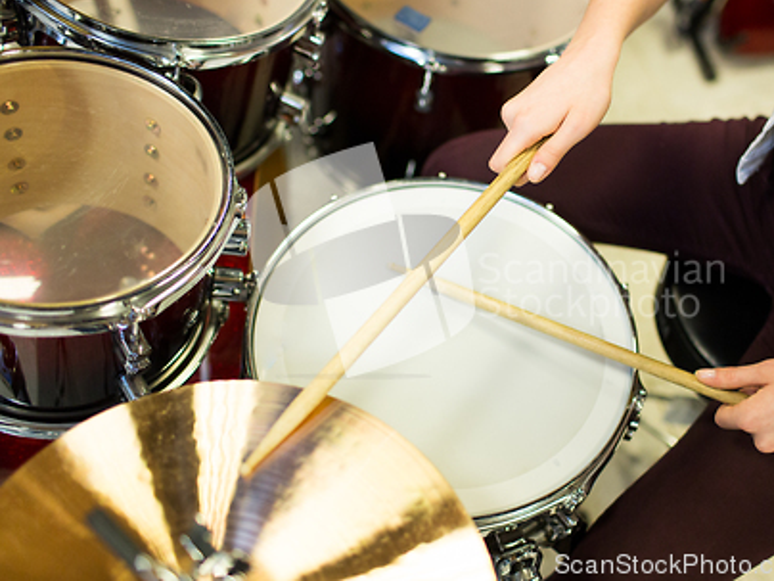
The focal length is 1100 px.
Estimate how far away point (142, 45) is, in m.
1.070
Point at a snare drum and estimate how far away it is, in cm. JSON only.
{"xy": [462, 353], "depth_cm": 105.8}
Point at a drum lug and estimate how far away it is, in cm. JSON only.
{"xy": [133, 346], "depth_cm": 93.8}
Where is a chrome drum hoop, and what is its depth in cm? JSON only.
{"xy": [612, 443], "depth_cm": 101.5}
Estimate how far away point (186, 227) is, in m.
1.038
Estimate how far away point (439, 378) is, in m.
1.039
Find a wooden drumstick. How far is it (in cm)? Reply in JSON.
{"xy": [587, 342], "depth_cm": 102.3}
